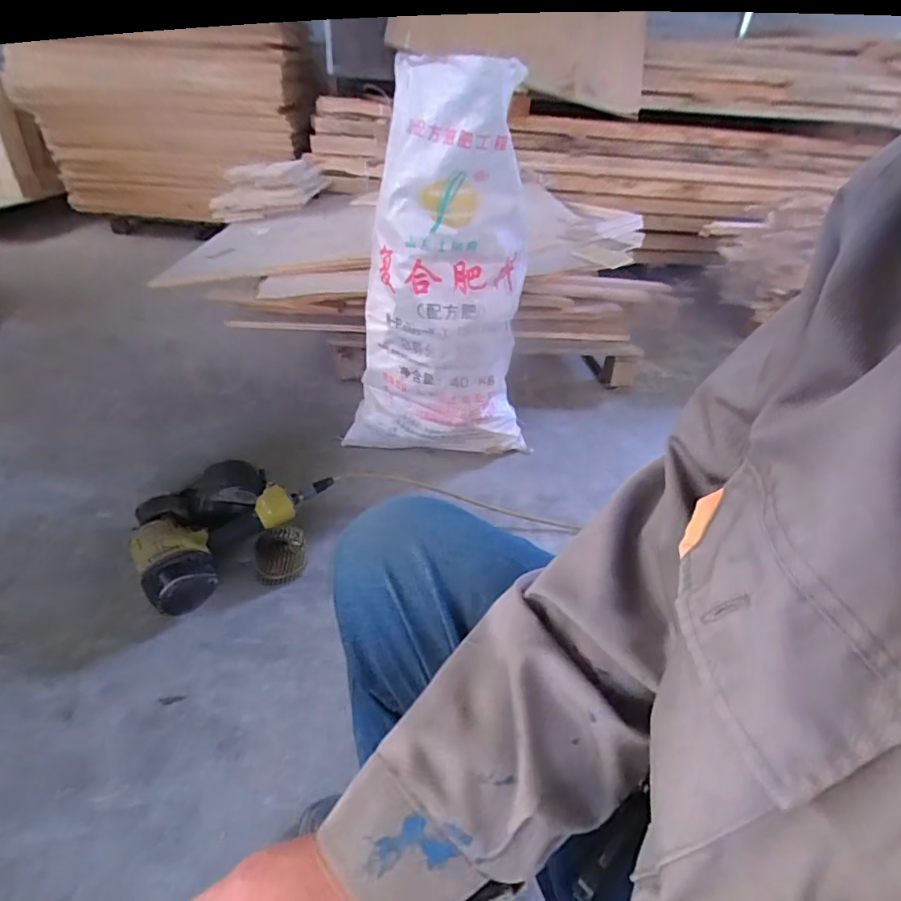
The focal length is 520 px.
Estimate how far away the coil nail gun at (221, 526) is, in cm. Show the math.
Opposite edges: (130, 545), (335, 482)
True size ≈ 41.9 cm
Apparent size = √((335 − 130)² + (545 − 482)²) = 214 px
Depth = focal length × true size / apparent size = 520 × 41.9 / 214 = 101.8 cm
